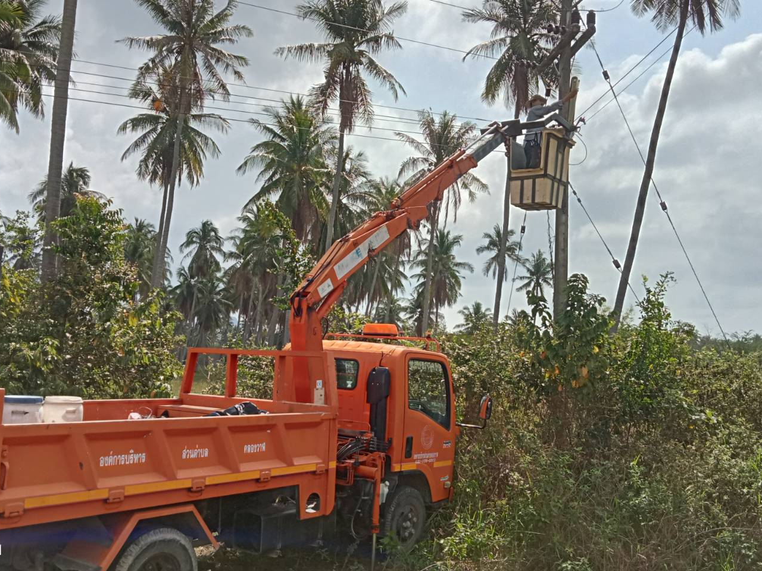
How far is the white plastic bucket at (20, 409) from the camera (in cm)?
468.0
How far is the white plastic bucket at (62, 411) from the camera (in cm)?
506.6
